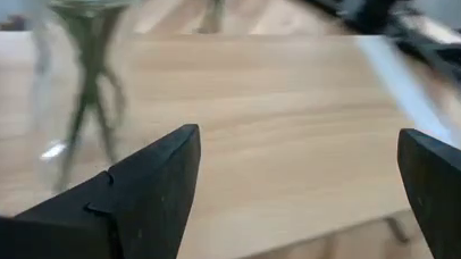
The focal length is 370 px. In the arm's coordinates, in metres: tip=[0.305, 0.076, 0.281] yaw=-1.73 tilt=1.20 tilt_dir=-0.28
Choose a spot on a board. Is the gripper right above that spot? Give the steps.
Board: pixel (269, 125)
Where the gripper would land: below the picture
Gap right in the picture ≈ 0.028 m
Gap up in the picture ≈ 0.128 m
Picture right, in the arm's axes = (cos(yaw), sin(yaw)) = (cos(-1.73), sin(-1.73)) = (-0.159, -0.987)
Picture up, in the arm's axes = (-sin(yaw), cos(yaw)) = (0.987, -0.159)
Move = gap right × picture right + gap up × picture up = 0.028 × (-0.159, -0.987) + 0.128 × (0.987, -0.159) = (0.122, -0.048) m
Target = tip + move = (0.305, 0.076) + (0.122, -0.048) = (0.427, 0.028) m
Length of the move = √(0.122² + (-0.048)²) = 0.131 m
Lined up (within 0.02 m)? 0.131 ≥ 0.02, so no
